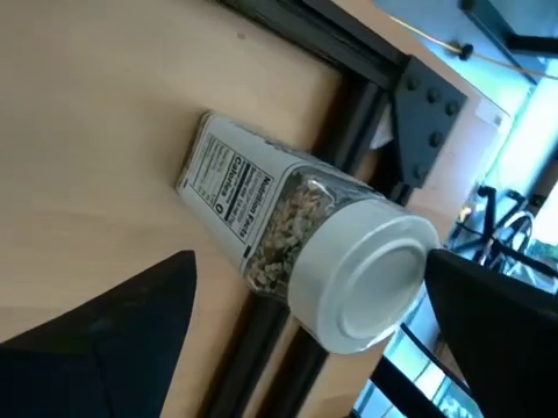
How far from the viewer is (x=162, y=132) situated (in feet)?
0.537

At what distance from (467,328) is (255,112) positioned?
0.431ft

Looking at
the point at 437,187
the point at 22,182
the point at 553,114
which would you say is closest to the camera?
the point at 22,182

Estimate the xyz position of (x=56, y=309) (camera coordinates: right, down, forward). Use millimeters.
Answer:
(-100, 45, 169)

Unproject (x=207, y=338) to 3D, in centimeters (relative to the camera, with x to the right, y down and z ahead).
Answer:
(-4.2, 7.6, 22.2)

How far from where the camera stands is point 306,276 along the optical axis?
0.104 metres

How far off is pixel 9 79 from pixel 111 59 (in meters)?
0.034

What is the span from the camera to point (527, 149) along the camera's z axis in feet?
5.080

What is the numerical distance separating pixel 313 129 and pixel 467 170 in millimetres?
147

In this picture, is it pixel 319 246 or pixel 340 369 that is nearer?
pixel 319 246

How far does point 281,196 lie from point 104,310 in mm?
65

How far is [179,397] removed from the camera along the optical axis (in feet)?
0.749

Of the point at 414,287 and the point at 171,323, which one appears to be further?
the point at 414,287

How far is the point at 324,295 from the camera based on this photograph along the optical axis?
0.100 metres

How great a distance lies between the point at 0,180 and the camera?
0.140 metres

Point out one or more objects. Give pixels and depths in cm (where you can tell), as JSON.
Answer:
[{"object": "clear spice jar", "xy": [272, 226]}, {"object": "white cap", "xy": [366, 279], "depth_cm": 10.6}]

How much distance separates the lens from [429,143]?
229mm

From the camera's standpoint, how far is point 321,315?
0.332 feet
